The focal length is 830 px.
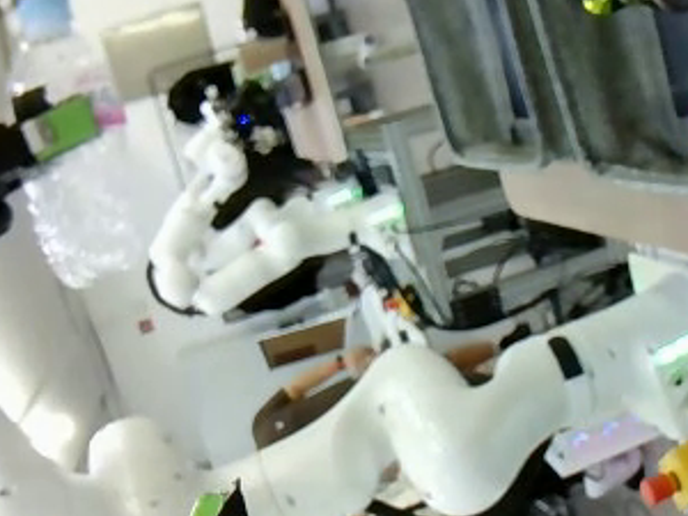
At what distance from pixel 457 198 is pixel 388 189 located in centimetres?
20.7

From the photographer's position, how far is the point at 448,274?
2.621 metres

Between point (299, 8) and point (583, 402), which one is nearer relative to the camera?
point (583, 402)

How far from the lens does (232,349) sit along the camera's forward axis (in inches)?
229.55

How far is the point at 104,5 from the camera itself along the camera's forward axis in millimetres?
5825

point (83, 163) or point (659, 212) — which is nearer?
point (83, 163)

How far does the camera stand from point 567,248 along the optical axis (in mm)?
2709

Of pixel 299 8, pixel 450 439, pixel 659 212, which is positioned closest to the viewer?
pixel 659 212

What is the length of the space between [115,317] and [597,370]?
18.192 feet

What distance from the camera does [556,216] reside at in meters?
0.926

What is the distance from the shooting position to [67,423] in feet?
14.948

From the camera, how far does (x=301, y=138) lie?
279.4 centimetres

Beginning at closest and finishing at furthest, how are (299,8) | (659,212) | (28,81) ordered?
(28,81) < (659,212) < (299,8)

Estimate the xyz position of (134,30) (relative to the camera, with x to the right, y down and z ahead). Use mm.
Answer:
(-1576, -1663, 5938)

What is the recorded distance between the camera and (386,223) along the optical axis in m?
2.409

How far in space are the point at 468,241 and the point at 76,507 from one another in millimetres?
2123

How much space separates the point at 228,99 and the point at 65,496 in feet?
6.435

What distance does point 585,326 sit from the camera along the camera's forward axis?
3.015 ft

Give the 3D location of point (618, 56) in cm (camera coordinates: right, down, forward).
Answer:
(20.8, -15.7, 61.1)

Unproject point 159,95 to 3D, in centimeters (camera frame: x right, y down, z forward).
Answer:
(-137.8, -119.2, 603.2)

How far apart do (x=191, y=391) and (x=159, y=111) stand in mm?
2056

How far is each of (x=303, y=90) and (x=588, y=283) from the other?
1.095 metres

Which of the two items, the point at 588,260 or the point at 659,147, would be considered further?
the point at 588,260
